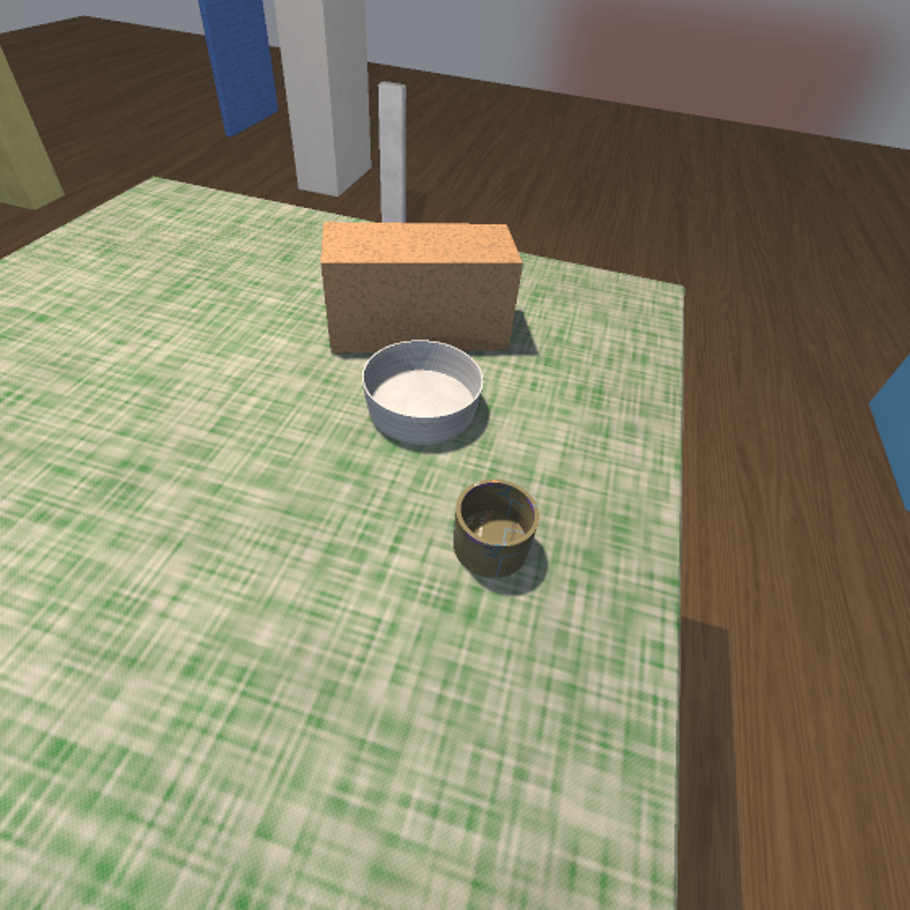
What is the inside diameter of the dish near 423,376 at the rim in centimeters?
7

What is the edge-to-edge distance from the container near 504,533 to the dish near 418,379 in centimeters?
6

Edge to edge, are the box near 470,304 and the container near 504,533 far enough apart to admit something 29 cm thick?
no

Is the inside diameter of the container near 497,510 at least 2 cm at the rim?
yes

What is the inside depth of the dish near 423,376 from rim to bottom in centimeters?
2

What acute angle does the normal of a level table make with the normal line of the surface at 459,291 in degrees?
90

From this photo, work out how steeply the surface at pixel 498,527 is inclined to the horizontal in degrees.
0

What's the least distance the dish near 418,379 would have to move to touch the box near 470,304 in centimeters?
2

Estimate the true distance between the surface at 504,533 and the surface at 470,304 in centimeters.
17

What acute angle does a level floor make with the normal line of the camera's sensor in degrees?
47

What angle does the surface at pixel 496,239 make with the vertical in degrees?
90

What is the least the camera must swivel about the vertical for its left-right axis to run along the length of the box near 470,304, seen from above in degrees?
7

